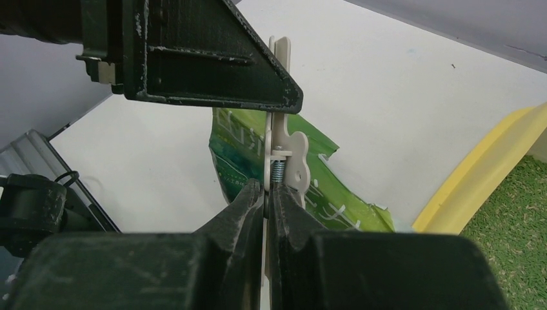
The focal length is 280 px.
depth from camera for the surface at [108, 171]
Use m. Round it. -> 0.50 meters.
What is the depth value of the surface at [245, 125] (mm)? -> 269 millimeters.
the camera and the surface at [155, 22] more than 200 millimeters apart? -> No.
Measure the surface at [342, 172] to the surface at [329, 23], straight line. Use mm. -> 383 millimeters.
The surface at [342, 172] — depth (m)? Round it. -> 0.45 meters.
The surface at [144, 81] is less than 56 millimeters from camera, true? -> No.
